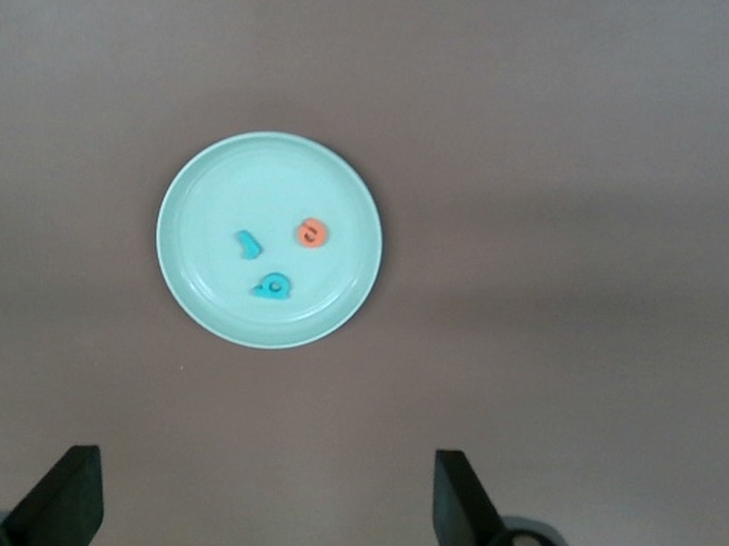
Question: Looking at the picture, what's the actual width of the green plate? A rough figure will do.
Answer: ~0.20 meters

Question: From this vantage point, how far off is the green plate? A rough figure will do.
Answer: ~0.53 meters

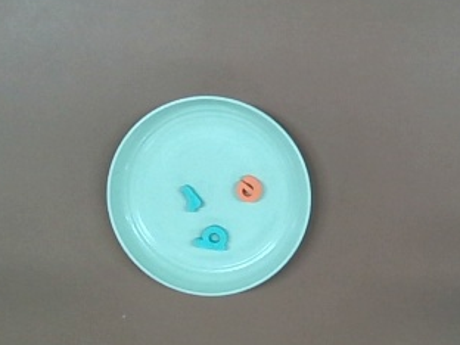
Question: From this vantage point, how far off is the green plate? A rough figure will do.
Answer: ~0.58 meters

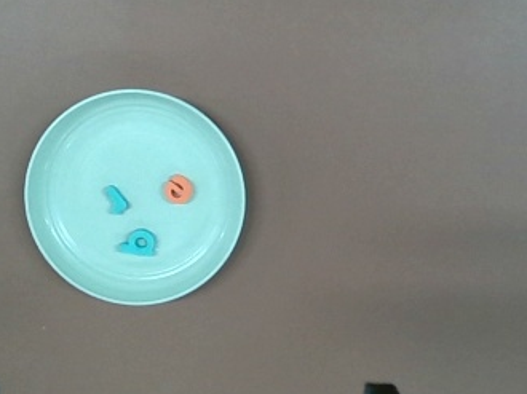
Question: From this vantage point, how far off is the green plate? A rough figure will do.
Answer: ~0.58 meters

